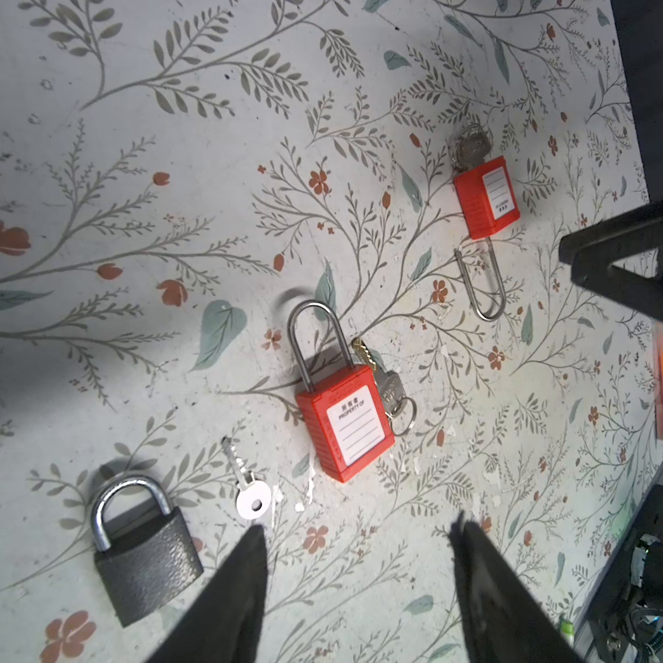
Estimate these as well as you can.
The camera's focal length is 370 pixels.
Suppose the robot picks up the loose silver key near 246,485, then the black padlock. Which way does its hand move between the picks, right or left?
left

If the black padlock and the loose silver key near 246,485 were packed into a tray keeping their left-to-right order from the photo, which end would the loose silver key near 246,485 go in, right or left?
right

